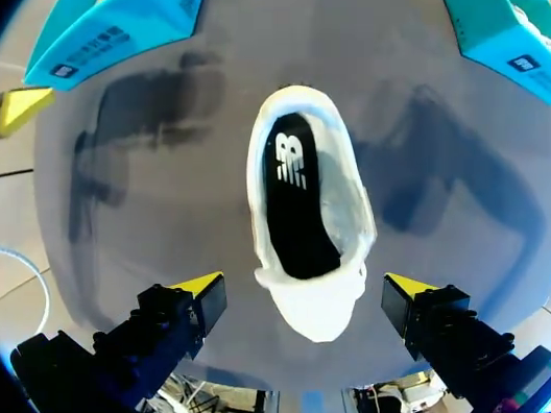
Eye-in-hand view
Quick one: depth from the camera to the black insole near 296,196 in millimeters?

219 millimetres

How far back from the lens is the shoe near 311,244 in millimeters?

231 millimetres

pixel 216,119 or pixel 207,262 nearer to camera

pixel 216,119

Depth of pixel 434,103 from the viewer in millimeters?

212 millimetres

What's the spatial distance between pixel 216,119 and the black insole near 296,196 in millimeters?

138 millimetres

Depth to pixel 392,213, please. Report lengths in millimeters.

250 millimetres

